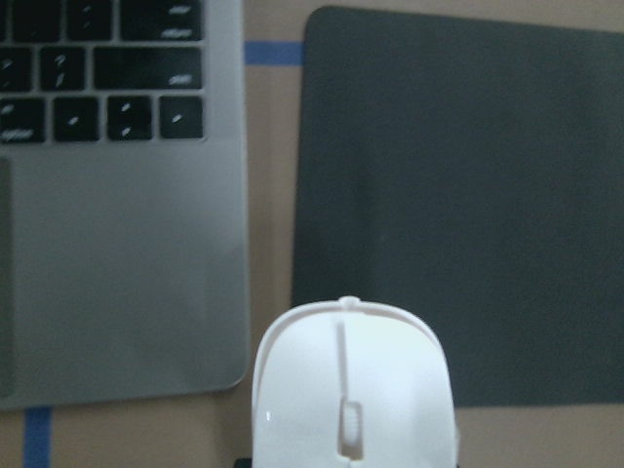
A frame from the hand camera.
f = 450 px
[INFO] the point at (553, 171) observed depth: 0.197 m
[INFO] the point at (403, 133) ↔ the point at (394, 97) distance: 0.016 m
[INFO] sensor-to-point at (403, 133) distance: 0.191 m
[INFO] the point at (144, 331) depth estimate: 0.176 m
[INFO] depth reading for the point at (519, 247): 0.194 m
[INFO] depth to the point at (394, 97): 0.192 m
